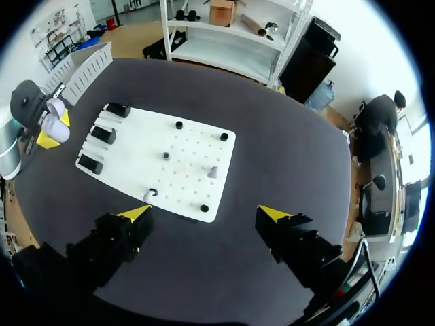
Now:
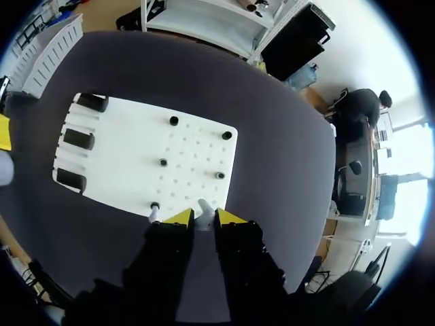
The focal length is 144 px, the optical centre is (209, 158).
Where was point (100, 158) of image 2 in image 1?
[117, 151]
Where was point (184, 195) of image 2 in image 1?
[181, 185]
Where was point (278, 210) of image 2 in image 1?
hidden
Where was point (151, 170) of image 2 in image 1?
[155, 163]
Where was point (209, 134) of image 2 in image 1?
[209, 136]
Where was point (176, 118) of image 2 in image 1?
[181, 123]
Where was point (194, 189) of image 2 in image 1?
[190, 181]
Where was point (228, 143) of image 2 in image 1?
[225, 144]
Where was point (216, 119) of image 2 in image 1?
[217, 125]
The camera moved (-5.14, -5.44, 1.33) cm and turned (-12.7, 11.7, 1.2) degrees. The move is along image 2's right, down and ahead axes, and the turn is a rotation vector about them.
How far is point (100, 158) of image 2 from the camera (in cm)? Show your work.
In image 1: (117, 151)
Lens distortion: too large to triangulate
Depth ≈ 16.3 cm
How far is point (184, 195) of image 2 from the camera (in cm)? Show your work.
In image 1: (181, 185)
Lens distortion: small
Corrected for the turn = (181, 185) rotated by (12.7, -11.7, -1.2) degrees = (150, 154)
Shift in y = 154 - 195 = -41 px
Pixels from centre = 154 - 158 = -4 px
Depth = (focal length · move down - pixels from centre · move ahead) / shift = (144 · (-5.44) - (-4) · 1.33) / (-41) = (-783.36 - (-5.32)) / (-41) = -778.04 / (-41) = 19.0 cm
